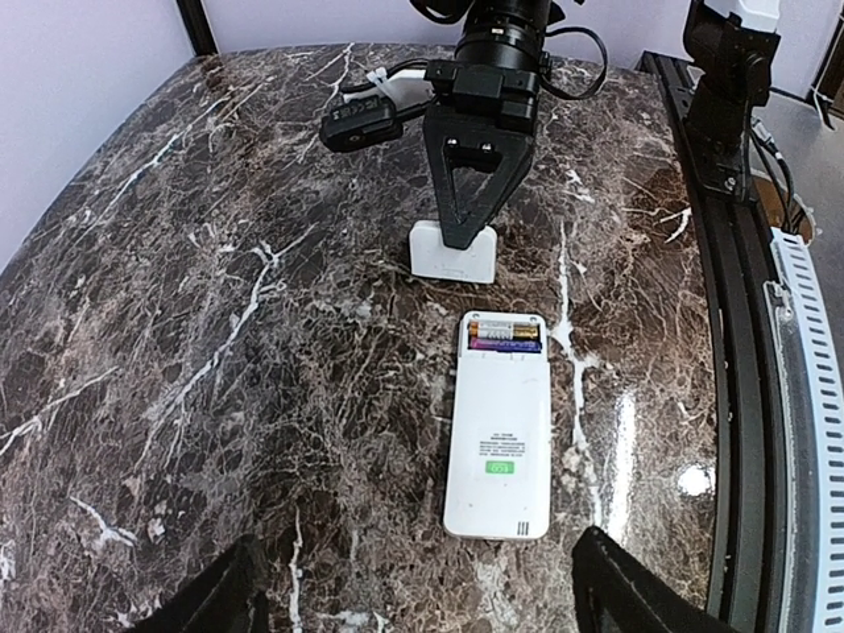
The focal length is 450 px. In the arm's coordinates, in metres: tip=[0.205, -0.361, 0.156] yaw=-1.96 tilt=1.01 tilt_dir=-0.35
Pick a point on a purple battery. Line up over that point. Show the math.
Purple battery: at (505, 346)
Spot straight below the gripper: (438, 573)
Gap right in the picture ≈ 0.045 m
Gap up in the picture ≈ 0.128 m
Picture right, in the arm's axes = (cos(yaw), sin(yaw)) = (cos(-1.96), sin(-1.96)) = (-0.379, -0.925)
Picture up, in the arm's axes = (-sin(yaw), cos(yaw)) = (0.925, -0.379)
Move = gap right × picture right + gap up × picture up = 0.045 × (-0.379, -0.925) + 0.128 × (0.925, -0.379) = (0.101, -0.090) m
Target = tip + move = (0.205, -0.361) + (0.101, -0.090) = (0.306, -0.451) m
Distance to move = √(0.101² + (-0.090)²) = 0.135 m
Lined up before moving (within 0.02 m)? 0.135 ≥ 0.02, so no
